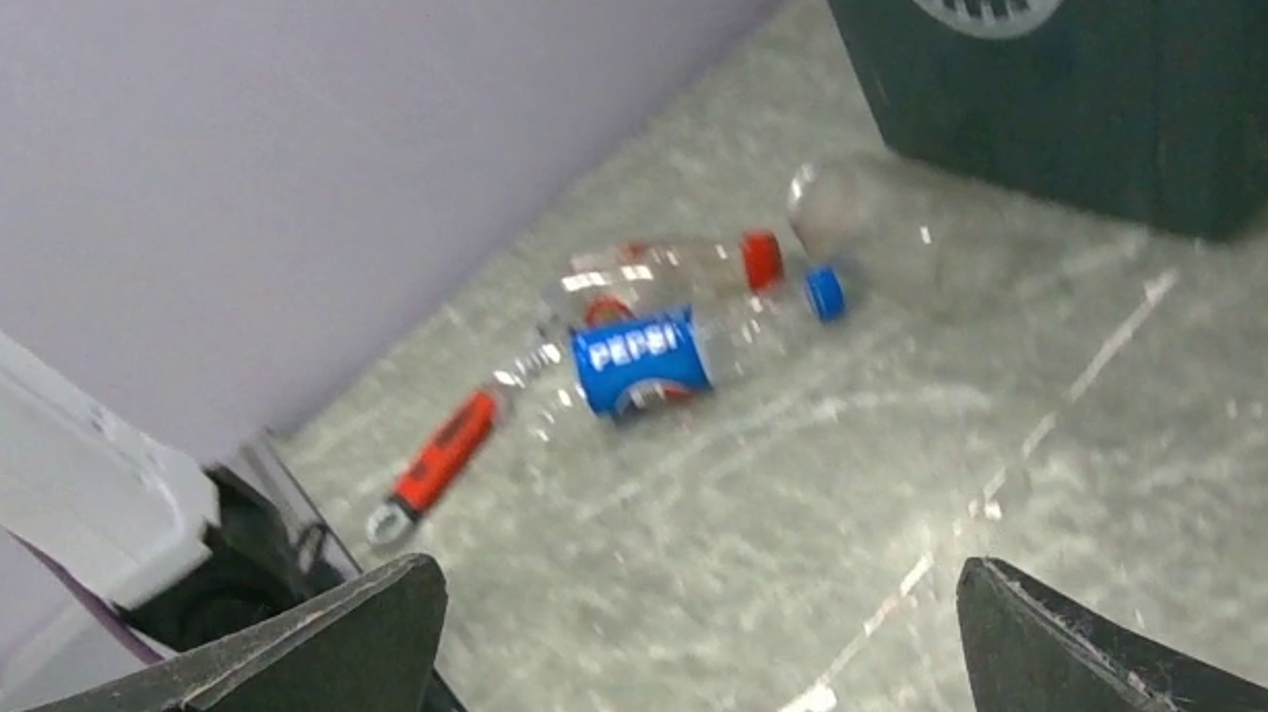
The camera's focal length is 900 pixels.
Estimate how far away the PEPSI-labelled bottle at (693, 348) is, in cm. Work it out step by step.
Real size ≈ 17.0 cm
Edges: (579, 379), (845, 308)
Apparent size = √((845 − 579)² + (379 − 308)²) = 275 px
Distance from the camera = focal length × real size / apparent size = 900 × 17.0 / 275 = 55.6 cm
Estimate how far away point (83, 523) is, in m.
0.386
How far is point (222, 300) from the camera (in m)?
0.666
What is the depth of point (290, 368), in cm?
71.7
